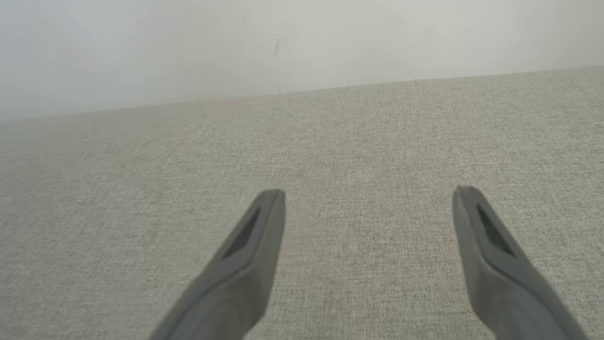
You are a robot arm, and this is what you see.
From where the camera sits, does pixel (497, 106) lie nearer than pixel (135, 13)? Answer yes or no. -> yes
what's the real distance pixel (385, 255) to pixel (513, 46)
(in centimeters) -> 40.7
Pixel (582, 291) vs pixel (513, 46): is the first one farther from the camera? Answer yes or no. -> no
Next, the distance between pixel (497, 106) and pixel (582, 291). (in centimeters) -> 17.1
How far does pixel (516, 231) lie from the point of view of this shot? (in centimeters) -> 17.8
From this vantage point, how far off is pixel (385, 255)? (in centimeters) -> 18.4
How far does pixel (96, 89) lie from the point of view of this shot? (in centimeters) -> 61.0
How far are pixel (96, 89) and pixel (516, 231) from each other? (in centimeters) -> 57.7
